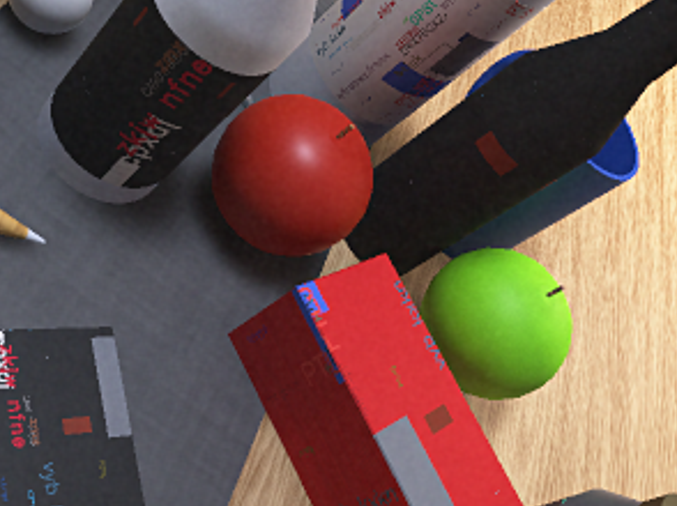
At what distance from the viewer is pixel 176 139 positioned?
38.6 cm

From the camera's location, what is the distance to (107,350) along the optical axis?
37.7 cm

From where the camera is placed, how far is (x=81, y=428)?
1.167 ft

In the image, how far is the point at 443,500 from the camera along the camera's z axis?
0.40 m

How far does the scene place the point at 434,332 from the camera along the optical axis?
1.590 ft

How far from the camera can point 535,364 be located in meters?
0.47

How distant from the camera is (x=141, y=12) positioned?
34.8 centimetres

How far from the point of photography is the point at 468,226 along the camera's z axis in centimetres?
48.2

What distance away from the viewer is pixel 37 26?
42.4cm

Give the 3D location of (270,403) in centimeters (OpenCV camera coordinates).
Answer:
(-3.1, 6.8, 42.5)
